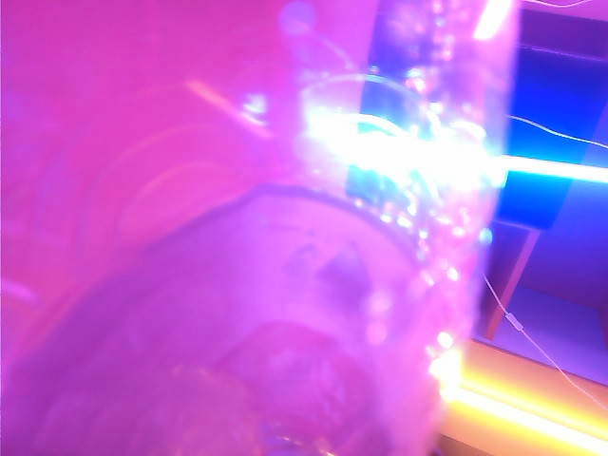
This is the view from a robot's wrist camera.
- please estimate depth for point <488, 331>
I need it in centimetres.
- Approximately 132.8 centimetres.
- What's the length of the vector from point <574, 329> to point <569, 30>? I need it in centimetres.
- Approximately 93.1 centimetres.
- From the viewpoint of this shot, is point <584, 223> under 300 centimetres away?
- Yep.
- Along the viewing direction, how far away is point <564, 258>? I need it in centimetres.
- Approximately 145.8 centimetres.
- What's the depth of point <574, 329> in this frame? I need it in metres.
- Approximately 1.413 metres.
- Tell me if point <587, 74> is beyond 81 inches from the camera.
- Nope.
